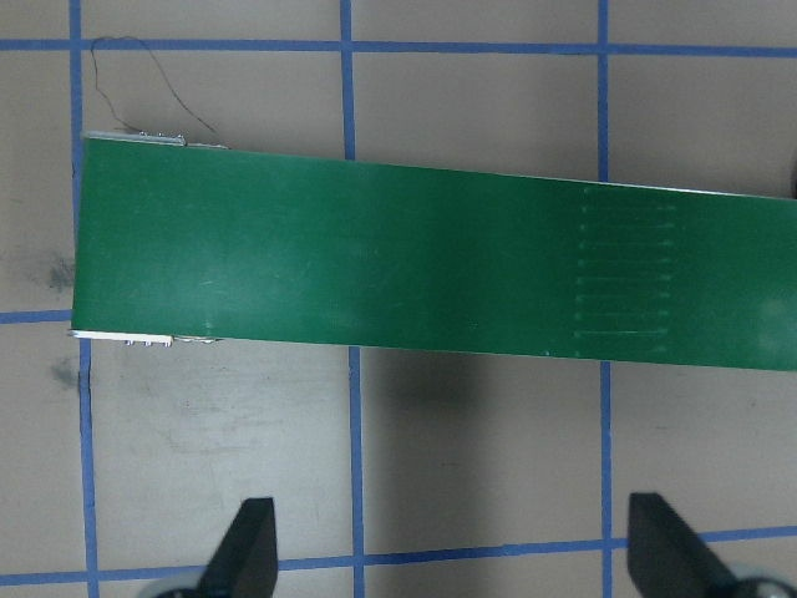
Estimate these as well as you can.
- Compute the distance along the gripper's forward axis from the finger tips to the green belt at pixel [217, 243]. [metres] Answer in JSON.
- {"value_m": 0.306}
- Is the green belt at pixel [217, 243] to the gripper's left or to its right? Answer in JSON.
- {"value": "left"}
